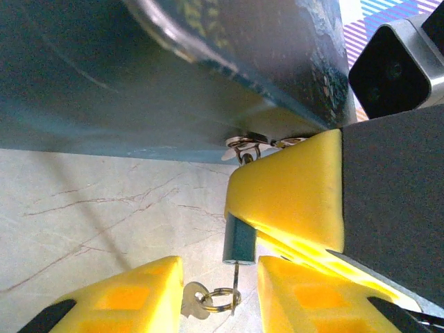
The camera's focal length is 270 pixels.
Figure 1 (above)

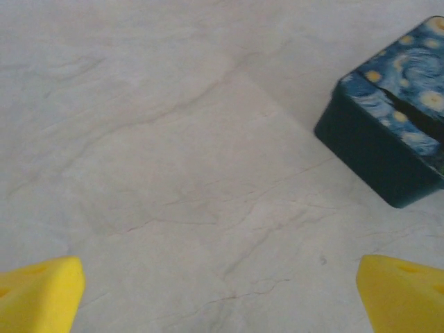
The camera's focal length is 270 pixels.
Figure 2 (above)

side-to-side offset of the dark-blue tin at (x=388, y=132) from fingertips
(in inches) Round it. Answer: 6 inches to the right
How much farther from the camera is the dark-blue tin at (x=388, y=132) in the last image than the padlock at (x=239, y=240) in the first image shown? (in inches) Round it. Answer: 5 inches
